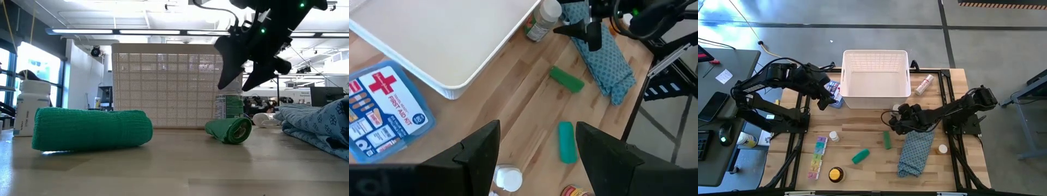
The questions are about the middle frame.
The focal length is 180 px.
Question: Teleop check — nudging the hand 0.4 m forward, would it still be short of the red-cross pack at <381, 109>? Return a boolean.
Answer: False

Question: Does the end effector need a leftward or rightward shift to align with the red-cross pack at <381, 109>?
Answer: Left.

